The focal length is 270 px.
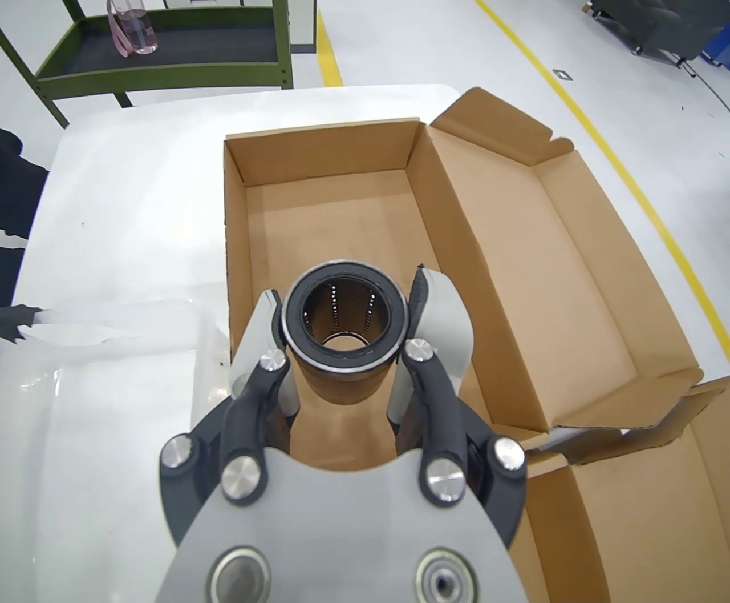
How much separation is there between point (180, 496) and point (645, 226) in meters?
1.751

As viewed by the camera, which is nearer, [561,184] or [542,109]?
[561,184]

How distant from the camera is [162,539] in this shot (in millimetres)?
197

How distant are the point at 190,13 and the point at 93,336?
1019 millimetres

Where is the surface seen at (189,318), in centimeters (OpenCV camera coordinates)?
(-16.4, 3.1, 26.3)

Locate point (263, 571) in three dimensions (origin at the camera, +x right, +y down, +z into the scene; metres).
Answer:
(-0.016, 0.049, 0.043)

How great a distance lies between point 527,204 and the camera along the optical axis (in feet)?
1.036

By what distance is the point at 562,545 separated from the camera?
180 millimetres

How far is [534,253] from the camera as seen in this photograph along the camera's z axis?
0.888 ft

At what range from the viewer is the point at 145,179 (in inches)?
12.67

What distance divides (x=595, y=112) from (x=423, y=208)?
6.337 feet

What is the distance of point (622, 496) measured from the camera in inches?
6.84

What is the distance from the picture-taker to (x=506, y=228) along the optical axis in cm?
26.4

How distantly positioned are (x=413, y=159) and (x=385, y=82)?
1.375 m

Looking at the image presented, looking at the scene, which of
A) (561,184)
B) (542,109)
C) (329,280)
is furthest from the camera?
(542,109)

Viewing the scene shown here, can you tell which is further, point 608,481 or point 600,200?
point 600,200

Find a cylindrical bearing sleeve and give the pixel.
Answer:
[345, 320]

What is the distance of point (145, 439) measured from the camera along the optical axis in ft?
0.729
